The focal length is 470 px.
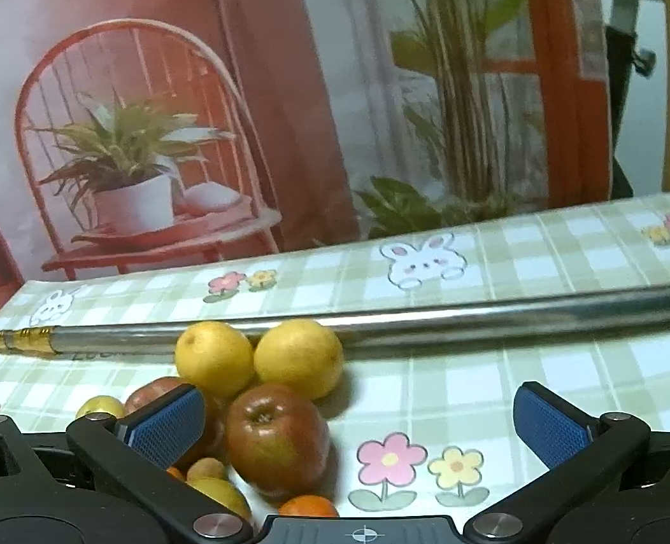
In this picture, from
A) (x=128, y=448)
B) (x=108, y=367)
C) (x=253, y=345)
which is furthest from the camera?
(x=108, y=367)

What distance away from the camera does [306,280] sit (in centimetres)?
46.0

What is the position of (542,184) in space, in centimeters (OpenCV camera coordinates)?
(29.8, -12.7, 63.4)

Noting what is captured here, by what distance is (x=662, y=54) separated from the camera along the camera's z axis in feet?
2.143

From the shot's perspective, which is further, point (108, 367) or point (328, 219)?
point (328, 219)

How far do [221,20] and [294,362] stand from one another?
18.75 inches

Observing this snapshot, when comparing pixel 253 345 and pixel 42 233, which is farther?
pixel 42 233

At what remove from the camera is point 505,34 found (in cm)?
53.3

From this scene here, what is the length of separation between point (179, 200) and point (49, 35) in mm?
342

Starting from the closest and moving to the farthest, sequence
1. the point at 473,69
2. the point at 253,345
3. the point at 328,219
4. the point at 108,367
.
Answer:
the point at 253,345, the point at 108,367, the point at 473,69, the point at 328,219

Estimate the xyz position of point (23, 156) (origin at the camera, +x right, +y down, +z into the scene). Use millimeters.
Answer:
(-527, -193, 664)

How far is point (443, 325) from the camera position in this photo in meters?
0.323

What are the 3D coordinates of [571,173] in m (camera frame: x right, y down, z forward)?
(0.340, -0.144, 0.619)

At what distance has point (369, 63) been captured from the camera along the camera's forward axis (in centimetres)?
57.7

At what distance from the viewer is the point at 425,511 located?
23.2 centimetres

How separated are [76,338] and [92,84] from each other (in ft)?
1.299

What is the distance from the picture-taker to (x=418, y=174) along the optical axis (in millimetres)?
658

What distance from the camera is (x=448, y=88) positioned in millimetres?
584

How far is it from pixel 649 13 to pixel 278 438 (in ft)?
2.911

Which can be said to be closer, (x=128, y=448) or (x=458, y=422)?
(x=128, y=448)

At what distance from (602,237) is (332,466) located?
1.061 feet

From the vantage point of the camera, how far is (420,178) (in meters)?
0.663

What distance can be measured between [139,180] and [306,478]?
0.585 meters
